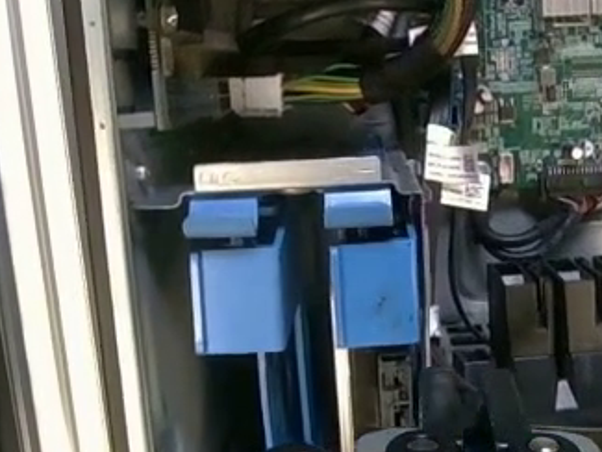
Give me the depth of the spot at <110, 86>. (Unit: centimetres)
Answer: 16.3 centimetres.
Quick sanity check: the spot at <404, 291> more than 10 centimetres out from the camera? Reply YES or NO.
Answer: YES.
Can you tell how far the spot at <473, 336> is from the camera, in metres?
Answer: 0.298 metres.
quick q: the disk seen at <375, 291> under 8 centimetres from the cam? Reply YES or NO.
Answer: NO.
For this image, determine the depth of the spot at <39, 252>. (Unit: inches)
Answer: 14.1 inches.
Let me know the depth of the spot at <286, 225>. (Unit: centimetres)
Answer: 19.3 centimetres.
